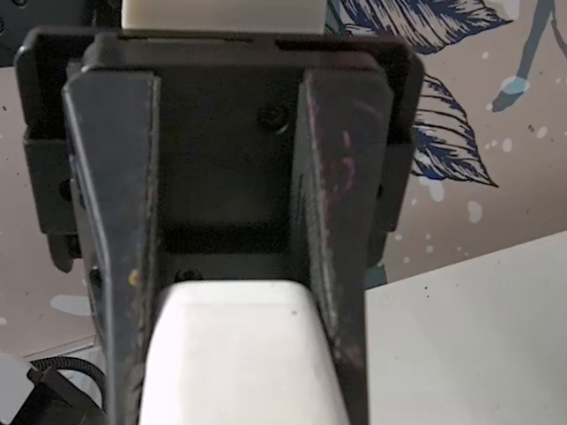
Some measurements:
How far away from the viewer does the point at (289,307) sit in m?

0.104 meters.

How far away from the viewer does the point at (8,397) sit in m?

0.345 meters.

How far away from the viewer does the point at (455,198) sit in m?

0.704 meters.

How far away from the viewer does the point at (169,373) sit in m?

0.089 meters.

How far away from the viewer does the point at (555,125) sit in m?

0.689 meters.

